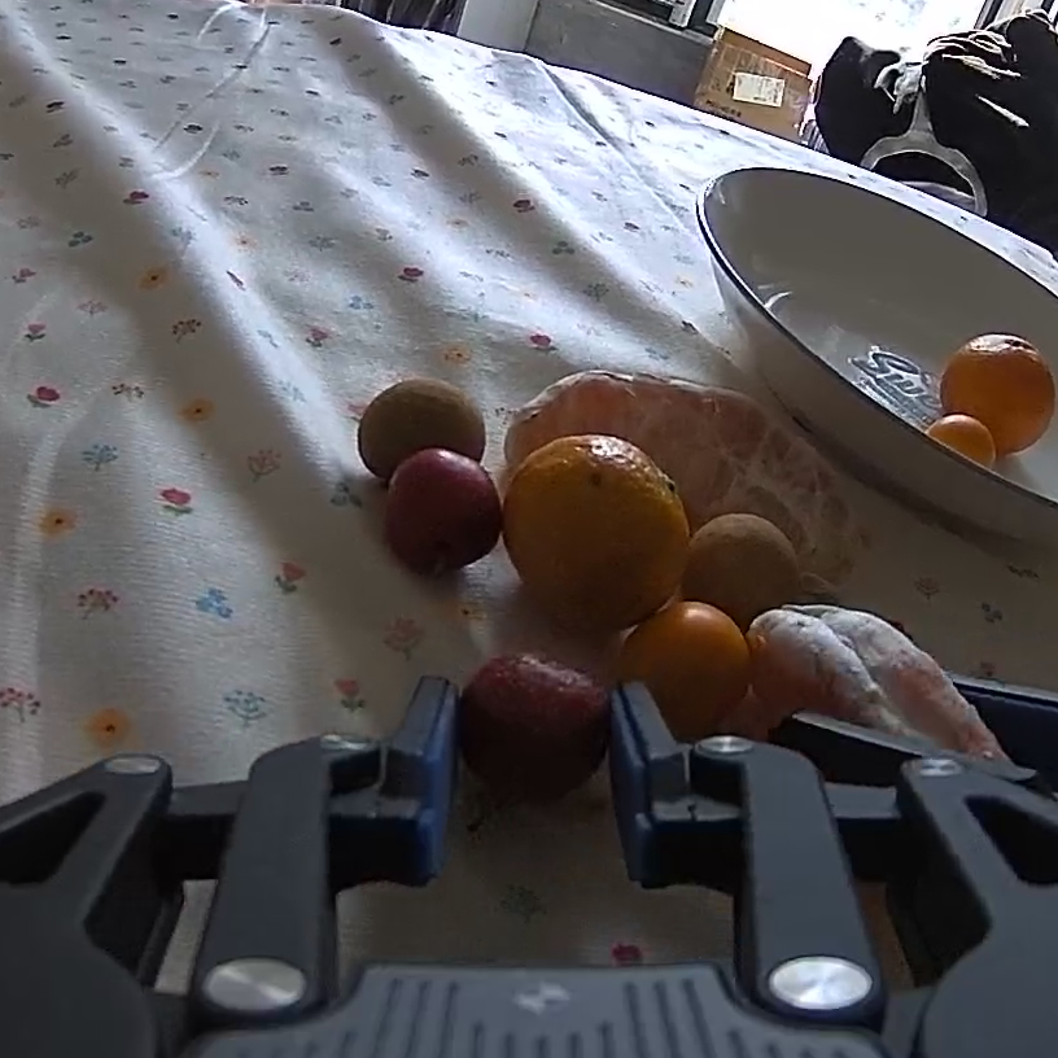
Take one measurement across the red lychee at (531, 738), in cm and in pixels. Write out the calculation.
Real size: about 2.2 cm
Edges: (524, 801), (542, 657)
Apparent size = sqrt((542 - 524)^2 + (801 - 657)^2) = 145 px
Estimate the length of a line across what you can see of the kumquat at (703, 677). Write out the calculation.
Real size: about 2.4 cm
Edges: (648, 619), (734, 709)
Apparent size = sqrt((734 - 648)^2 + (709 - 619)^2) = 124 px
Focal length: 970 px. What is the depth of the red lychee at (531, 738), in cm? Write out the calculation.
Distance from the camera = focal length * real size / apparent size = 970 * 2.2 / 145 = 14.7 cm
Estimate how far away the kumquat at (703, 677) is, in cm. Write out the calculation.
Distance from the camera = focal length * real size / apparent size = 970 * 2.4 / 124 = 18.8 cm
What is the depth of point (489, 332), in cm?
27.0
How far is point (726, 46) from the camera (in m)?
2.33
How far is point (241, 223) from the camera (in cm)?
28.7
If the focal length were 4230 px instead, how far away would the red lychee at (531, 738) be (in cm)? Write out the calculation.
Distance from the camera = focal length * real size / apparent size = 4230 * 2.2 / 145 = 64.2 cm
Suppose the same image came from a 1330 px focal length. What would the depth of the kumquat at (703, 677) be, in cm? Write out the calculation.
Distance from the camera = focal length * real size / apparent size = 1330 * 2.4 / 124 = 25.7 cm
